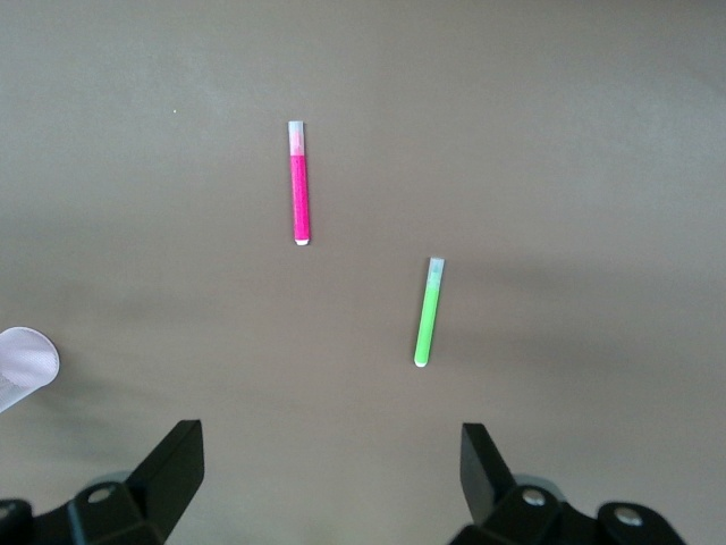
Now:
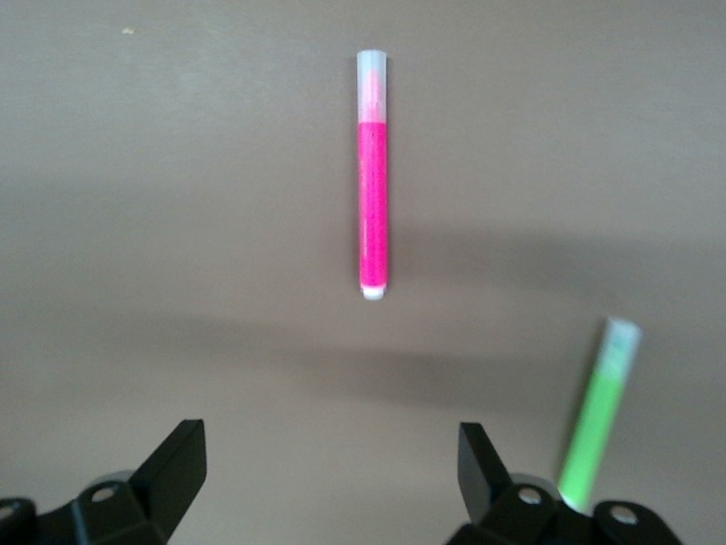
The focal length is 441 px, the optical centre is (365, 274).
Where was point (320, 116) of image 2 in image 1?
[271, 152]
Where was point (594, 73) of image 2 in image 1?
[408, 129]
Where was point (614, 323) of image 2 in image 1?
[433, 259]
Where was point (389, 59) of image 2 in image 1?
[305, 124]
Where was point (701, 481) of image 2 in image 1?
[493, 353]
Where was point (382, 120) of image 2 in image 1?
[302, 154]
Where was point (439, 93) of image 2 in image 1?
[331, 140]
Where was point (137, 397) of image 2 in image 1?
[174, 308]
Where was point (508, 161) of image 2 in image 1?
[369, 174]
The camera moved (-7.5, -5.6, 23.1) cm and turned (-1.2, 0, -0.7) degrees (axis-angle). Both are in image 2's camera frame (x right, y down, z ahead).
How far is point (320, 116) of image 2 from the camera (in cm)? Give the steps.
In image 1: (271, 152)
Lens distortion: small
Without the rotation = (271, 152) rotated by (1.2, 0, 0.7) degrees = (272, 141)
Shift in x = 272 - 320 = -48 px
Pixels from centre = 272 - 365 = -93 px
Depth = (focal length * move right - pixels from centre * move ahead) / shift = (441 * (-7.5) - (-93) * 23.1) / (-48) = (-3307.5 - (-2148.3)) / (-48) = -1159.2 / (-48) = 24.2 cm
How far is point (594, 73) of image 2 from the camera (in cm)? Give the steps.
In image 1: (408, 129)
Lens distortion: small
Without the rotation = (408, 129) rotated by (1.2, 0, 0.7) degrees = (410, 119)
Shift in x = 410 - 594 = -184 px
Pixels from centre = 410 - 365 = 45 px
Depth = (focal length * move right - pixels from centre * move ahead) / shift = (441 * (-7.5) - 45 * 23.1) / (-184) = (-3307.5 - 1039.5) / (-184) = -4347 / (-184) = 23.6 cm
